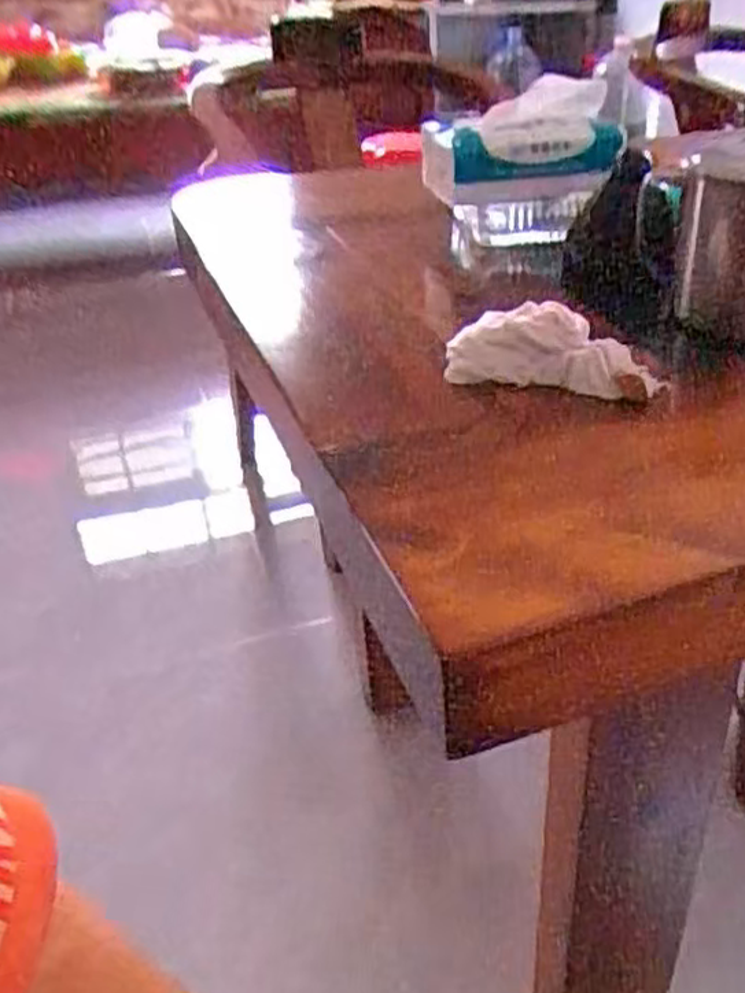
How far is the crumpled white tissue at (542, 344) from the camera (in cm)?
59.6
